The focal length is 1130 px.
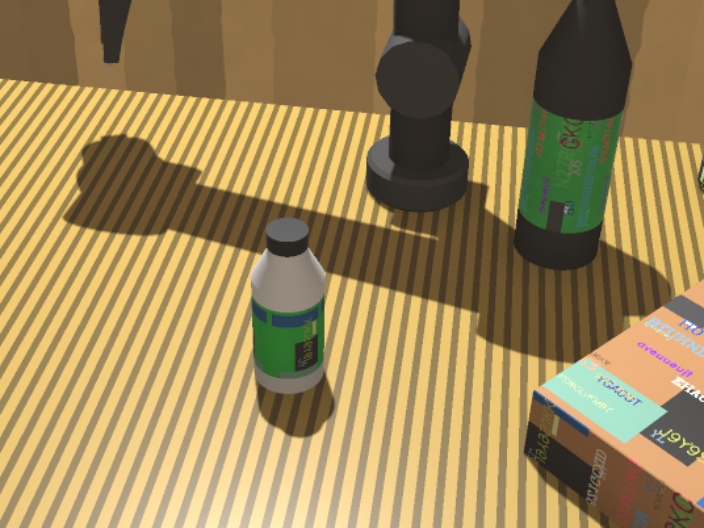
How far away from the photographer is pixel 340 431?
0.825 metres

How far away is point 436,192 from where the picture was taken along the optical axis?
3.417 ft

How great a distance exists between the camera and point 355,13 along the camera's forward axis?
1.230m

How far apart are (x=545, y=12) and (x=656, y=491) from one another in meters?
0.636

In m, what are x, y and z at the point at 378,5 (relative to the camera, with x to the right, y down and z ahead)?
(0.029, -0.278, 1.220)

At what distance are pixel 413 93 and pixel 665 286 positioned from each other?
0.277 m

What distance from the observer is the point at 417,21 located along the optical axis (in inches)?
37.87

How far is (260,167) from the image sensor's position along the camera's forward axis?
1.112 meters

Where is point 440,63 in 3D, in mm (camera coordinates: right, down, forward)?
(76, -171, 966)

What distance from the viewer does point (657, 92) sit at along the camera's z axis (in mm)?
1235

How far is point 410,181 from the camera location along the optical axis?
103.6 cm

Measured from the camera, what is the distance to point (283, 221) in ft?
2.646

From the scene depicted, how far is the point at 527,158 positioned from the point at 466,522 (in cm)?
33.7

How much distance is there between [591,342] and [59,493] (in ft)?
1.390
